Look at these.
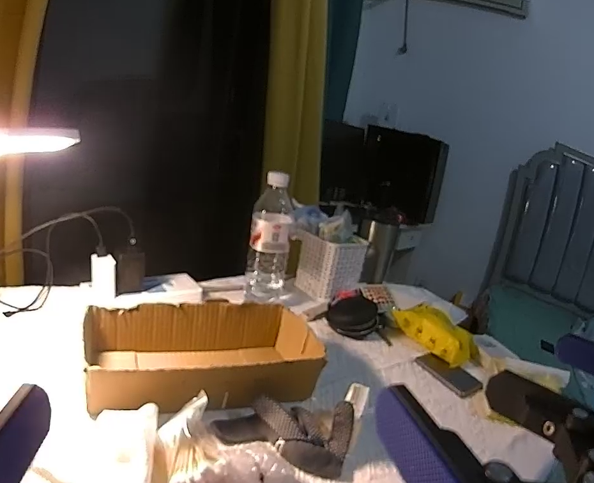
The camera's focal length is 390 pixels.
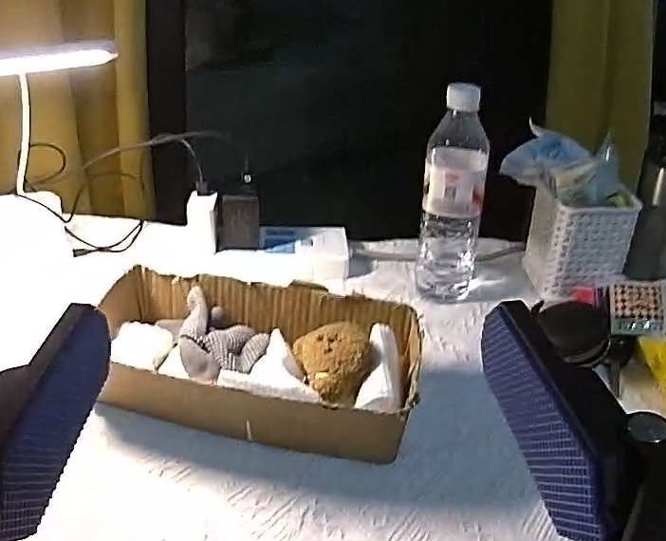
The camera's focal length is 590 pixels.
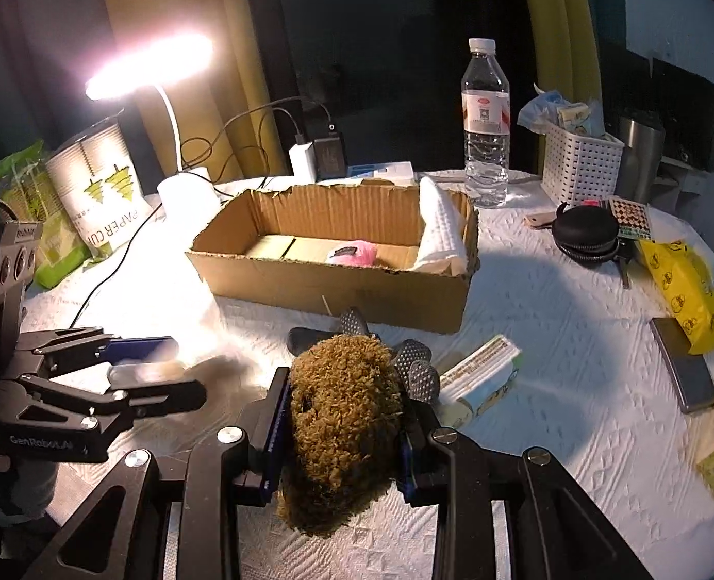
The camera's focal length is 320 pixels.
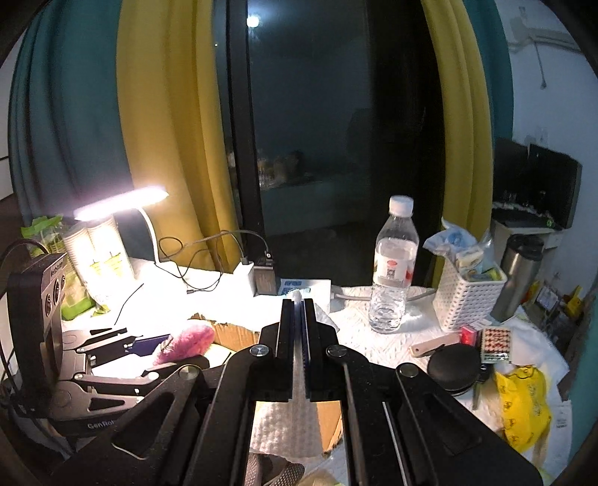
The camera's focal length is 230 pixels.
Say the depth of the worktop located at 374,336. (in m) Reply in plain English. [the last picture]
The range from the camera to the worktop located at 374,336 is 0.35 meters.
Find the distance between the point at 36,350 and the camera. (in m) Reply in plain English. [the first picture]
The camera is separated from the point at 36,350 by 0.39 meters.
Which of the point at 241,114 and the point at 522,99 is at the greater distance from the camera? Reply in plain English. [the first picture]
When the point at 241,114 and the point at 522,99 are compared by camera distance, the farther is the point at 522,99.
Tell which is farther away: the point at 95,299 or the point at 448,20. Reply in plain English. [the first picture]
Measured from the camera, the farther of the point at 95,299 and the point at 448,20 is the point at 448,20.
